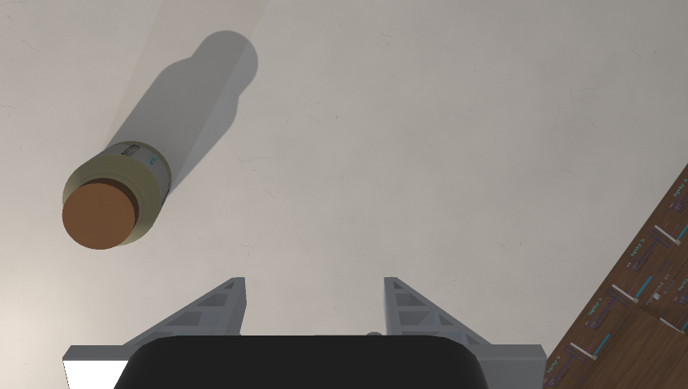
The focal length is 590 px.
Image-frame vertical shift to point the jaws at the spot at (178, 22) = Up.
the bottle at pixel (116, 195) left/right of gripper = Left.
the spot at (391, 55) separation from fingertips = 210mm.
